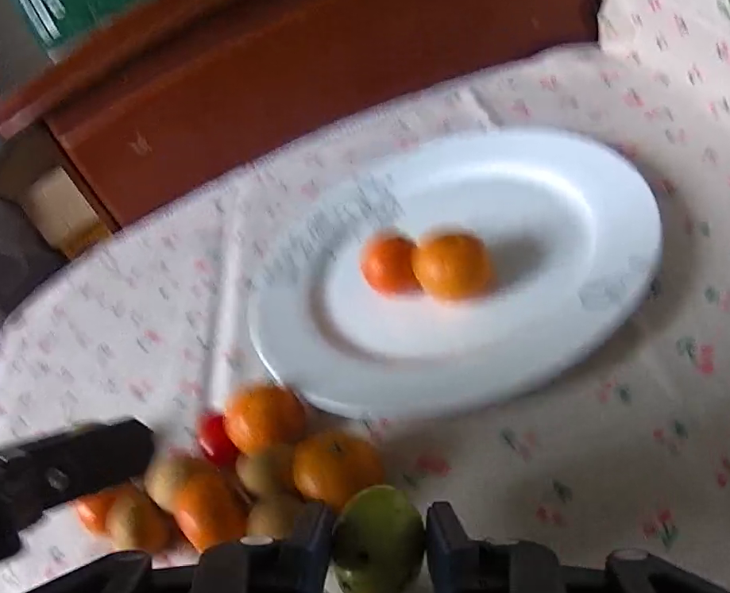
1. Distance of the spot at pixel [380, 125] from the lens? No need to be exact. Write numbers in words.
four hundred thirty-seven millimetres
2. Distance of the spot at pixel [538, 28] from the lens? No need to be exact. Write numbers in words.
four hundred fifteen millimetres
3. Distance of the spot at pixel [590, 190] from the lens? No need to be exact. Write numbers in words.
two hundred eighty-one millimetres
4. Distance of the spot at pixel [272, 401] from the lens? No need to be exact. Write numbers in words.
two hundred thirty-nine millimetres
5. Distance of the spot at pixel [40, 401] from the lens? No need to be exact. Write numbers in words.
three hundred sixty-five millimetres
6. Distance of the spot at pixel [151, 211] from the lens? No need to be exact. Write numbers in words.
four hundred eighty millimetres
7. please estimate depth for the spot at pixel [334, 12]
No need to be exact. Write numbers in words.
three hundred ninety-five millimetres
